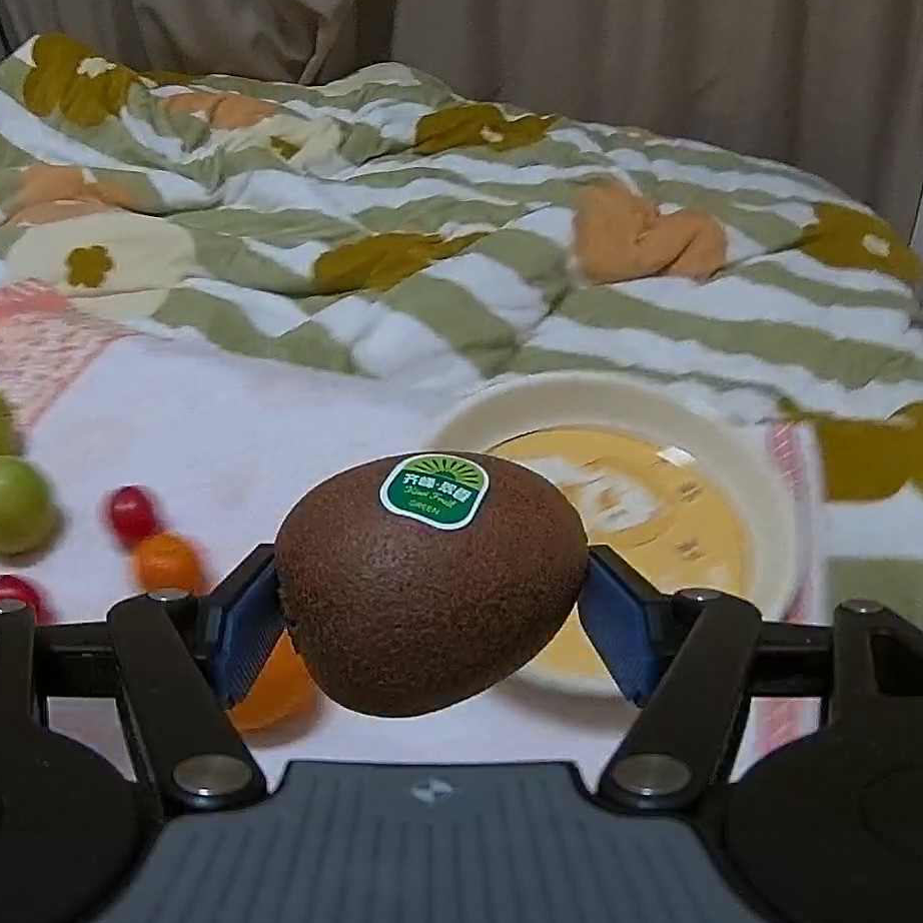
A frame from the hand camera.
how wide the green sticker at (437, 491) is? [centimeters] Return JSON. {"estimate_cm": 1.6}
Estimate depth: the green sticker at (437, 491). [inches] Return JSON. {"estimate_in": 4.9}
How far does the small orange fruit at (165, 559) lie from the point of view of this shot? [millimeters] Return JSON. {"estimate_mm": 327}
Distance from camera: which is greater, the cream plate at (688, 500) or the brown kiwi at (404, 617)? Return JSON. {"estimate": "cream plate"}
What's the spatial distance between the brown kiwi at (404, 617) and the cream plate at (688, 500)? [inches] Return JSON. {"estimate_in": 12.2}
